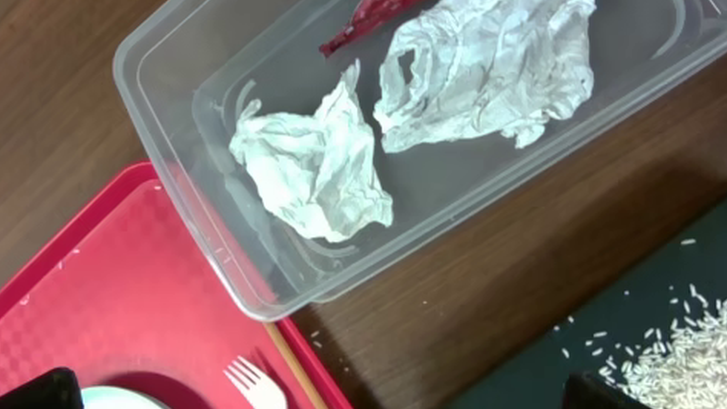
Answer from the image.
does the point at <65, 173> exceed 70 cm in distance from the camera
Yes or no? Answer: no
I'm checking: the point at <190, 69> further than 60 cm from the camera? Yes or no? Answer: no
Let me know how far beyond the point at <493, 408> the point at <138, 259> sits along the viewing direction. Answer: 6.2 cm
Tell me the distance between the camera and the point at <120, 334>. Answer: 38.4 cm
